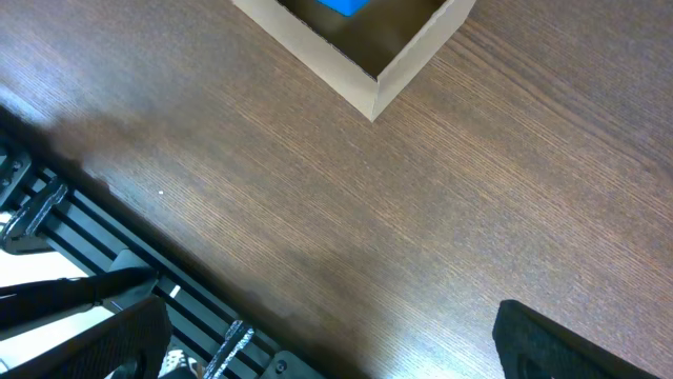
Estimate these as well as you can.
Compared with the fingertips, the box at (365, 51) sits off to the side by 1 inch right.
The box at (365, 51) lies ahead of the gripper tips, along the gripper axis, by 12 inches.
